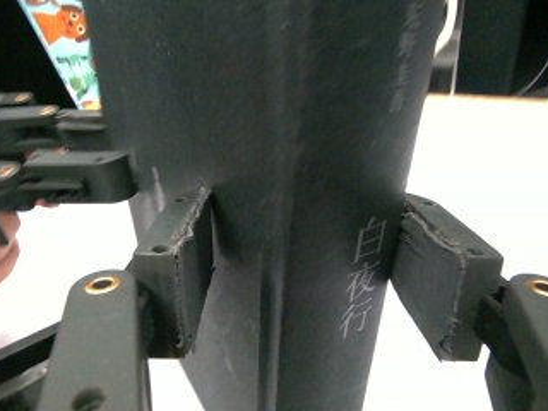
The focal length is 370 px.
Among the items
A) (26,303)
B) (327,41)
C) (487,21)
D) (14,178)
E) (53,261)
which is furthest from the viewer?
(487,21)

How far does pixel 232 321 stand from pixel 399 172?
5.9 cm

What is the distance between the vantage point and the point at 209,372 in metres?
0.155

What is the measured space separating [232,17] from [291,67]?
0.014 metres

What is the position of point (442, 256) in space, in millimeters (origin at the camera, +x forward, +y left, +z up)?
(75, -34, -10)

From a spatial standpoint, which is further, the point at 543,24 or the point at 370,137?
the point at 543,24

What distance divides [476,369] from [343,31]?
18.7cm

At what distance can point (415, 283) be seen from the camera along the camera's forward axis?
0.086m

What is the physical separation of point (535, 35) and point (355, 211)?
1.817 metres

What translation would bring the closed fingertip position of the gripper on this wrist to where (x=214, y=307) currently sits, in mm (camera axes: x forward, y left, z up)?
(5, 26, -26)

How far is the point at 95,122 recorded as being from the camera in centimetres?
18.3

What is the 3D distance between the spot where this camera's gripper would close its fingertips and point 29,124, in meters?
0.154

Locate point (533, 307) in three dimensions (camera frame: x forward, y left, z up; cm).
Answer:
(6.2, -4.3, -1.7)

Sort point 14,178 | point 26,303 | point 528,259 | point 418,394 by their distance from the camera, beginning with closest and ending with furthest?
1. point 14,178
2. point 418,394
3. point 528,259
4. point 26,303

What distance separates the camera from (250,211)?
0.268 ft

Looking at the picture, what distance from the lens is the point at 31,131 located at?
7.44 inches

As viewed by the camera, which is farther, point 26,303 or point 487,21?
point 487,21

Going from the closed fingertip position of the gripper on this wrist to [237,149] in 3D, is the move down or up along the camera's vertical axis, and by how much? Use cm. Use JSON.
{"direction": "up", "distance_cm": 1.8}

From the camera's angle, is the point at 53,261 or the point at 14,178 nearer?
the point at 14,178

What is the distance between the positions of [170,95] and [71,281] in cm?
25.9

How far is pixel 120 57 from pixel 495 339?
0.464 feet

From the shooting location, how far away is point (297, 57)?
69mm

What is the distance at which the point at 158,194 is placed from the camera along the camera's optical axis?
14.8 centimetres

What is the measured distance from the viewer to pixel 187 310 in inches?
2.94

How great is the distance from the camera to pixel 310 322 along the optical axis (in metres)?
0.102

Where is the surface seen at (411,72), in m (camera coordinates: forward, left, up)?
(0.078, -0.029, 0.028)

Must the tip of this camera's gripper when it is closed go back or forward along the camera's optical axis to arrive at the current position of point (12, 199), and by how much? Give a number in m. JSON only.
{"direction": "forward", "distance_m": 0.035}
